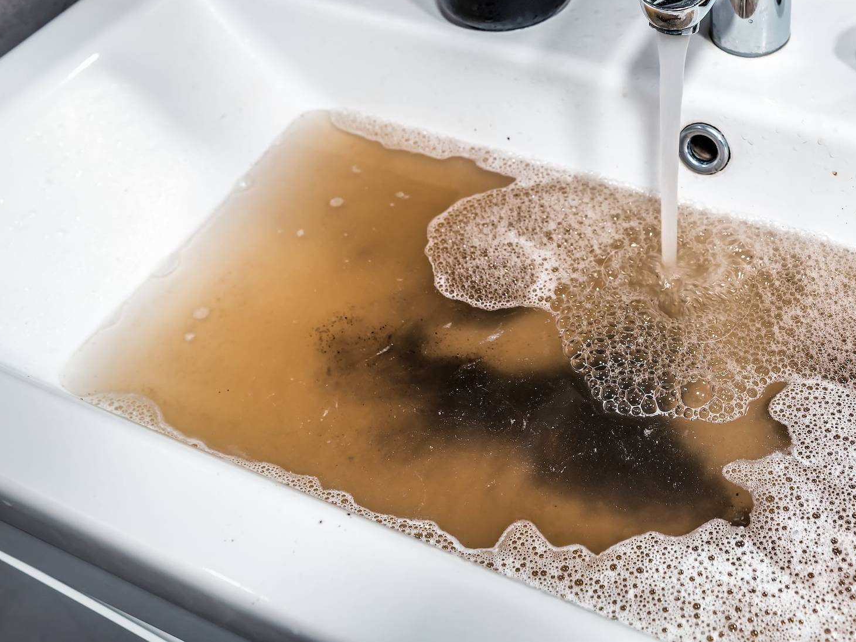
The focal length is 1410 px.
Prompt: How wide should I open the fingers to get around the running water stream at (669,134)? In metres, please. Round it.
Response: 0.01 m

